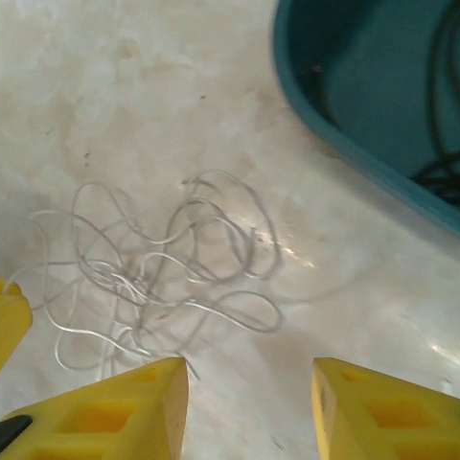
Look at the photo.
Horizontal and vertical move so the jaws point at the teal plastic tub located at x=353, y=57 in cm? 5.4 centimeters to the right, 7.1 centimeters up
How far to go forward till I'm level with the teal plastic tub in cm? 14.3 centimeters
